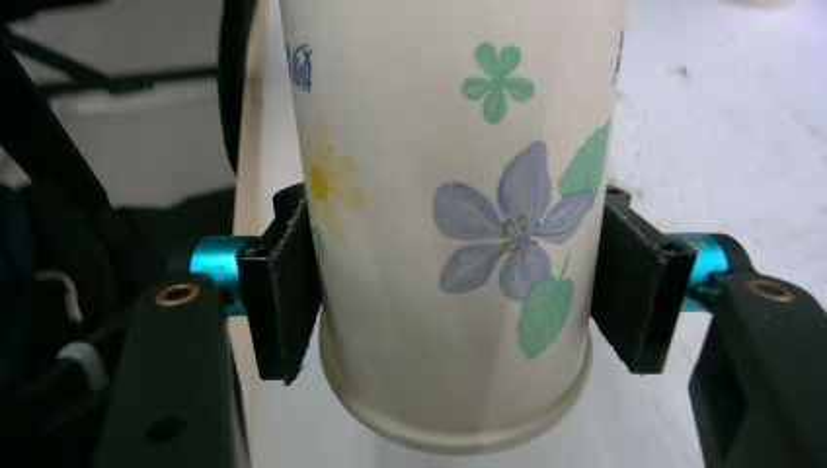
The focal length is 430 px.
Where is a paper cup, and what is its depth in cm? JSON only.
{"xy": [455, 92], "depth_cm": 6.0}
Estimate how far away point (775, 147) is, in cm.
21.7
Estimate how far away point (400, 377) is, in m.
0.080
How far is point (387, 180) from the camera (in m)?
0.067
